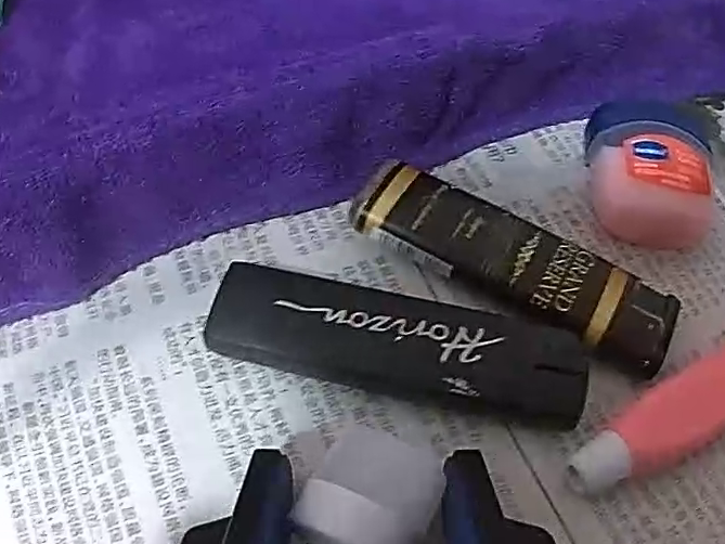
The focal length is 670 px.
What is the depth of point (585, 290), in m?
0.14
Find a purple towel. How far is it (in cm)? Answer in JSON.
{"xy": [240, 15], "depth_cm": 19.9}
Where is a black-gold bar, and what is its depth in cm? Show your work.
Location: (504, 255)
Endpoints: (368, 185), (669, 343)
Span in pixels = sqrt((669 - 368)**2 + (343 - 185)**2) = 340 px
True span ~ 7.8 cm
Depth = focal length * true span / span in pixels = 670 * 7.8 / 340 = 15.4 cm
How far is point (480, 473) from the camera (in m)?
0.11
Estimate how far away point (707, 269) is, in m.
0.16
